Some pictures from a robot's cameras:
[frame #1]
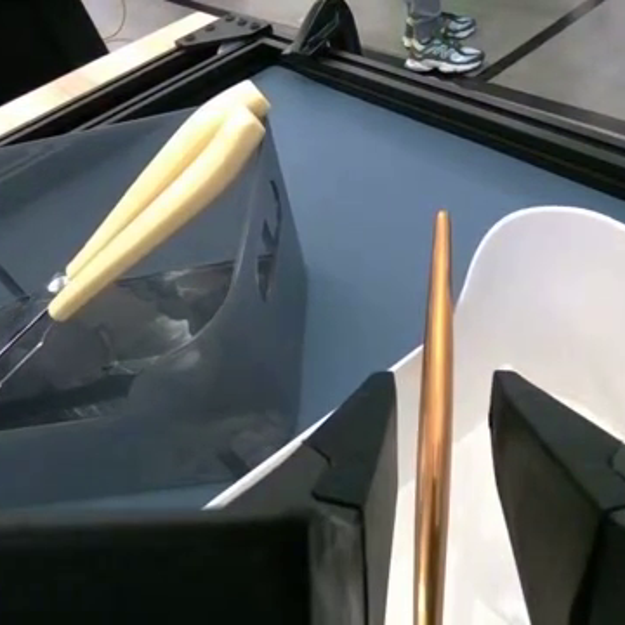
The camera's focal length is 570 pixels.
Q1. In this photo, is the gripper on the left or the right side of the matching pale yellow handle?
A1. right

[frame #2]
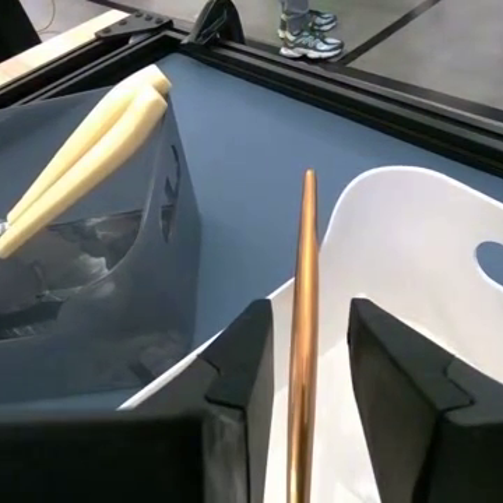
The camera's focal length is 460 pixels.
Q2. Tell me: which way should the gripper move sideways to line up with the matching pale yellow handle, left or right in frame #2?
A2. left

